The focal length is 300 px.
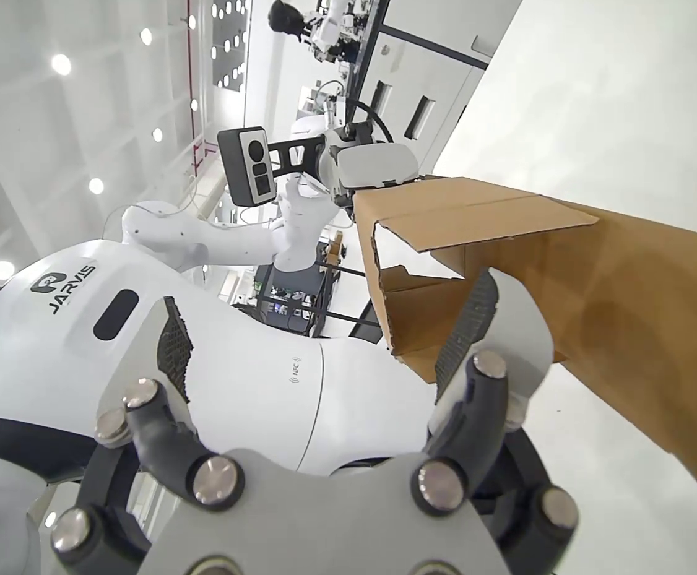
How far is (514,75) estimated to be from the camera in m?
0.463

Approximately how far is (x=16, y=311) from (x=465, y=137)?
2.373 feet

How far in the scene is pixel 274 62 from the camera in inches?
185.67

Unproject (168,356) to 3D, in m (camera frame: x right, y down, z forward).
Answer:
(-0.059, 0.023, 0.093)

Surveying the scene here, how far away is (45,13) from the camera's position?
250.6cm

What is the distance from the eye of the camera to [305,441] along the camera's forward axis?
372 mm

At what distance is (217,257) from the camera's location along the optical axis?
55.5 cm

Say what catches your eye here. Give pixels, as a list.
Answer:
- carton (632, 311)

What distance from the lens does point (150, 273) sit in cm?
37.0

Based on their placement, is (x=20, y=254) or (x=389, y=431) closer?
(x=389, y=431)

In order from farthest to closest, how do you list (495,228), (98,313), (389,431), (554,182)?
1. (389,431)
2. (554,182)
3. (98,313)
4. (495,228)

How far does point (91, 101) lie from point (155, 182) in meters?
1.528

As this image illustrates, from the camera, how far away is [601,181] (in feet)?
0.947

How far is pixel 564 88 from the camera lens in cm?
35.6

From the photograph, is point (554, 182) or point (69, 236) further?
point (69, 236)

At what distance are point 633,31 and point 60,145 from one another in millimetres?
4834

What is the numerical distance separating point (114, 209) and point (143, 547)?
17.931 ft

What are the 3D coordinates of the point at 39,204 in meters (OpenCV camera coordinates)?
(-3.512, -0.936, 3.029)
